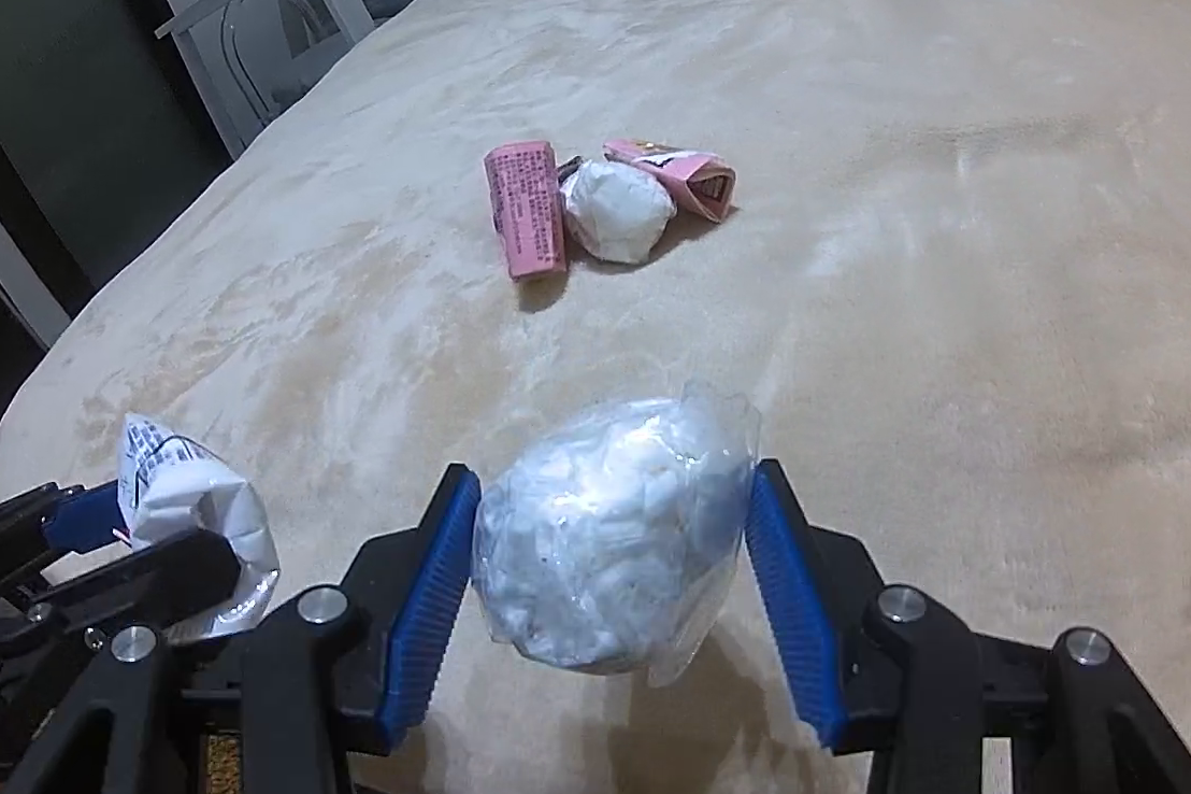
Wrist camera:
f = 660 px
What's the distance to the pink printed packet at x=701, y=184 from the camera position? In cm, please.
Answer:
30.5 cm.
Depth estimate for the plastic bag at x=605, y=543, please. In cm, please.
Answer:
Depth: 9.6 cm.
Is the plastic bag at x=605, y=543 small enough across to fit a 7.1 cm opening?
Answer:
yes
